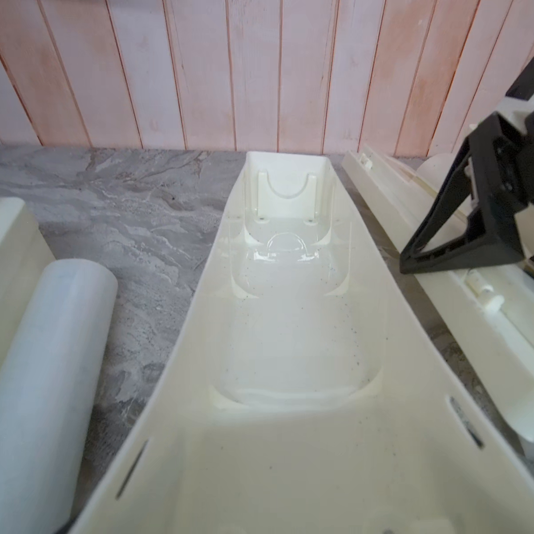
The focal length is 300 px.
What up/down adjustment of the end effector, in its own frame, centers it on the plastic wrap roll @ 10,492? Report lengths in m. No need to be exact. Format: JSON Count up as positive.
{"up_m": -0.05}

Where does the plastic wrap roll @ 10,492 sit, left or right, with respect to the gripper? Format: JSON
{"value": "left"}

